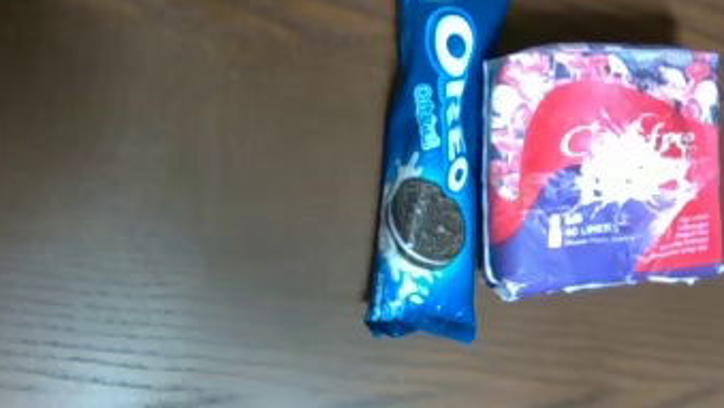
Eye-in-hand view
Depth reading at the spot at (522, 197)? (in centimeters) No need to be exact.
Answer:
The camera is separated from the spot at (522, 197) by 33 cm.
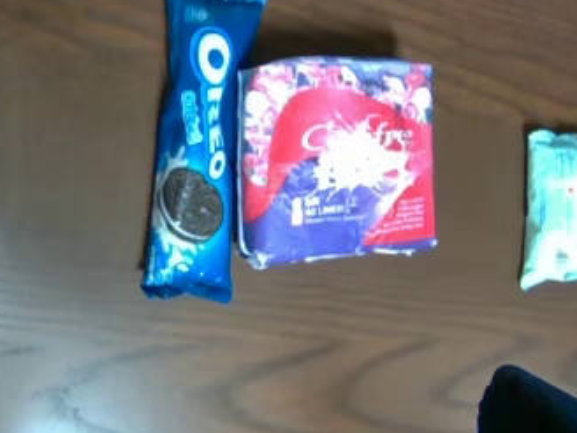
Depth reading at the spot at (146, 85)? (in centimeters) No need to be exact.
Answer:
The camera is separated from the spot at (146, 85) by 34 cm.
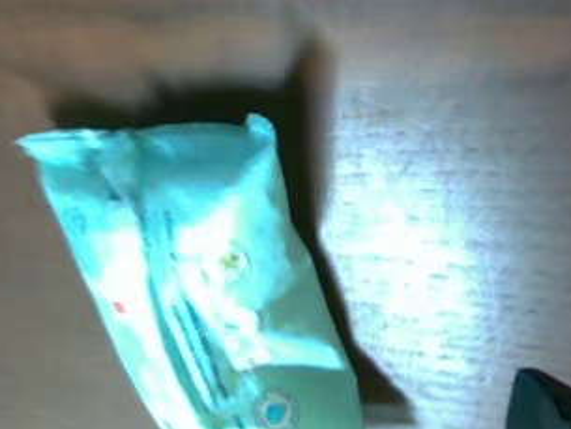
Depth reading at the spot at (506, 100)? (in centimeters) No need to be exact.
Answer:
The camera is separated from the spot at (506, 100) by 13 cm.
